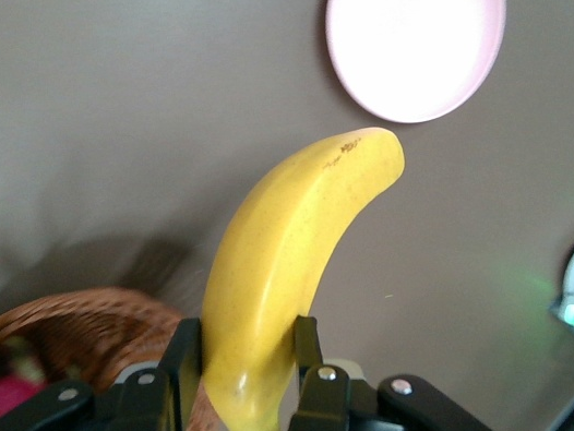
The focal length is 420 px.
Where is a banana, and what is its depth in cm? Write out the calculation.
Pixel: (285, 231)
Opposite edges: (218, 414), (343, 135)
Span in pixels = sqrt((343 - 218)**2 + (414 - 135)**2) = 306 px
Physical span ~ 11.8 cm
Depth = focal length * physical span / span in pixels = 420 * 11.8 / 306 = 16.2 cm
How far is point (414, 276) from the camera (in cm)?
52.0
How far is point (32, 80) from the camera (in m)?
0.348
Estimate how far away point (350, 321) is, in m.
0.509
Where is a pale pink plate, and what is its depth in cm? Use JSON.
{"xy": [416, 3], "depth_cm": 41.9}
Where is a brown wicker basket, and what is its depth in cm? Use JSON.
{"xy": [93, 331], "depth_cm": 39.8}
